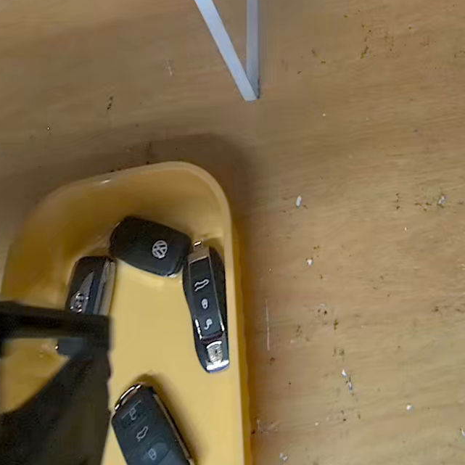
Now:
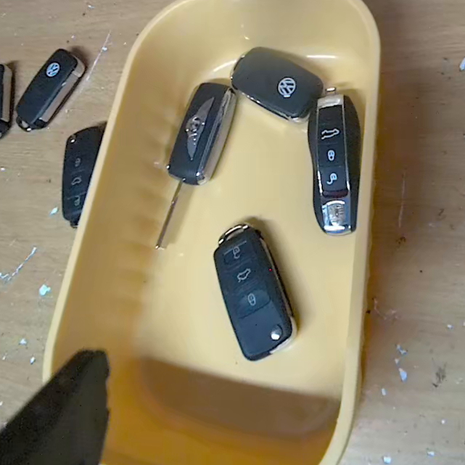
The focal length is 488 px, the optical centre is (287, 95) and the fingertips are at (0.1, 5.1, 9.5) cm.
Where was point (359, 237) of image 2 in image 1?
[234, 369]
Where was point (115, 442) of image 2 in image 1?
out of view
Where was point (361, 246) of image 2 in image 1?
[237, 376]
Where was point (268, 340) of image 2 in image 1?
out of view
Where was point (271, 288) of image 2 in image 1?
[169, 438]
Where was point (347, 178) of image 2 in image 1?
[220, 319]
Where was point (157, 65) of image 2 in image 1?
[35, 253]
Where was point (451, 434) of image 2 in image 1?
out of view
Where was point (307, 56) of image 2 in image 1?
[174, 217]
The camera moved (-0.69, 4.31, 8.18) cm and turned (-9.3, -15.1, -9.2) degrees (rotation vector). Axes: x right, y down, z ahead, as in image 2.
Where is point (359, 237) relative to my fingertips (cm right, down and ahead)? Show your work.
In image 1: (234, 369)
Lens distortion: small, but non-square pixels can throw off triangulation
Depth by eye ≈ 22.3 cm
Right of the camera ≈ 3.3 cm
Down from the camera ≈ 6.0 cm
Offset = (right, down, depth) - fingertips = (3.3, 6.0, 22.3) - (0.1, 5.1, 9.5) = (3.2, 0.9, 12.8) cm
Is that point where the fingertips would close? no
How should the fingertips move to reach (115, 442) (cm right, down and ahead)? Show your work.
In image 1: out of view, so can't triangulate
Depth by eye ≈ 24.4 cm
Right of the camera ≈ -8.7 cm
Down from the camera ≈ 16.3 cm
Offset = (right, down, depth) - fingertips = (-8.7, 16.3, 24.4) - (0.1, 5.1, 9.5) = (-8.8, 11.2, 14.9) cm
Is that point where the fingertips would close? no
